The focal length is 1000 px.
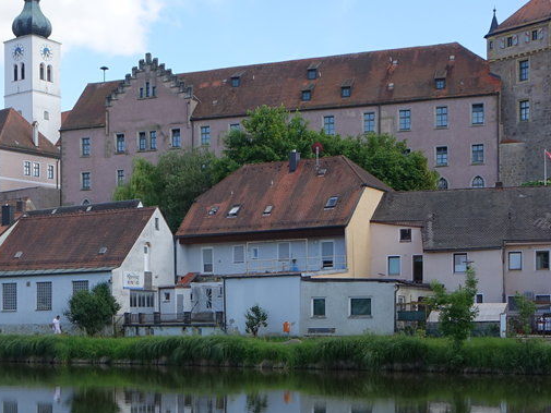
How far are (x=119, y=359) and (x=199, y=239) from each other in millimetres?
11353

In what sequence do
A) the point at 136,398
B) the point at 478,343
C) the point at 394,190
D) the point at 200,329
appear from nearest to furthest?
the point at 136,398
the point at 478,343
the point at 200,329
the point at 394,190

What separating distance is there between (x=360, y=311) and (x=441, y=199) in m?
10.8

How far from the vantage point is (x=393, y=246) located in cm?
5110

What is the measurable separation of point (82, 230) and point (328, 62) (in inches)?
1177

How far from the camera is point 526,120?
2978 inches

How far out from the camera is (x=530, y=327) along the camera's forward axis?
39.8m

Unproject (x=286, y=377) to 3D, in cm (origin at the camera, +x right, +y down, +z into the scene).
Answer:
(39, 601, 3498)

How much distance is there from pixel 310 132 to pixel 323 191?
33.3ft

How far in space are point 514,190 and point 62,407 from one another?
105 ft

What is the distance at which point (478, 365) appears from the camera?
114 feet

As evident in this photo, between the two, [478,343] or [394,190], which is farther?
[394,190]

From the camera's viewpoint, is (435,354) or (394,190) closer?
(435,354)

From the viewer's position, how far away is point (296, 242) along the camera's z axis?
50043mm

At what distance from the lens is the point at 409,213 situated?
51.4 metres

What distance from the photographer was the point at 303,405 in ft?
81.2

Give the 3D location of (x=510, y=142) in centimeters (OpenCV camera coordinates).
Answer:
(1620, -433, 7262)

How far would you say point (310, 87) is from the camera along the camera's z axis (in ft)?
243

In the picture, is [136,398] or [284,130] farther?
[284,130]

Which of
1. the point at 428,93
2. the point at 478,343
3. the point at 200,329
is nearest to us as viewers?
the point at 478,343

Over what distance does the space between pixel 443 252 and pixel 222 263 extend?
1123 centimetres

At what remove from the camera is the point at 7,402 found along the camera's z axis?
25833 mm

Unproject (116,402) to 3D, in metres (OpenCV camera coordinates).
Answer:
(-4.11, 5.07, 25.33)
